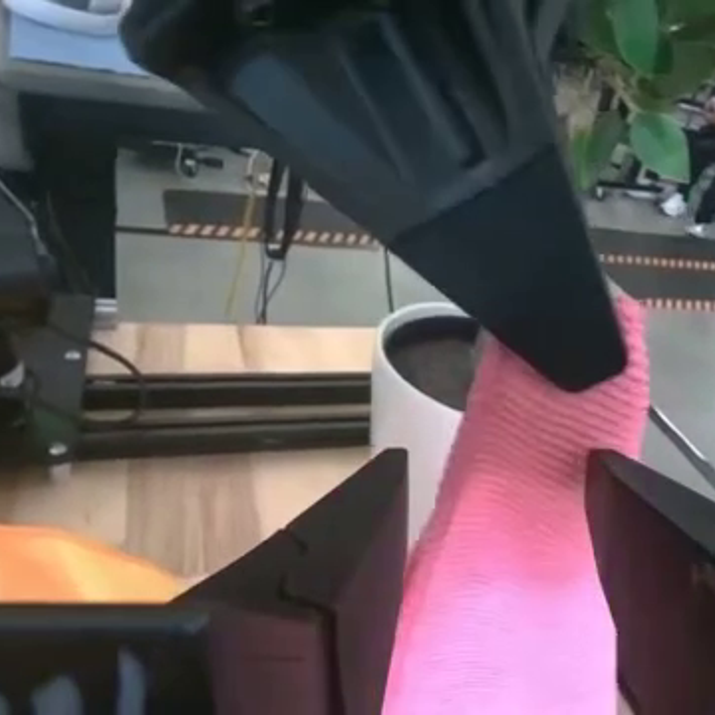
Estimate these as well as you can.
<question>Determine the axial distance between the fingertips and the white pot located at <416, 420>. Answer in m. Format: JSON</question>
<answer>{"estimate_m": 0.228}</answer>
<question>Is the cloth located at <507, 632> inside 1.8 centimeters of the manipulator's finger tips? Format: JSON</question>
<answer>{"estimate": false}</answer>
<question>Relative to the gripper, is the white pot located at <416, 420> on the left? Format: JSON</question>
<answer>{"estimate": true}</answer>
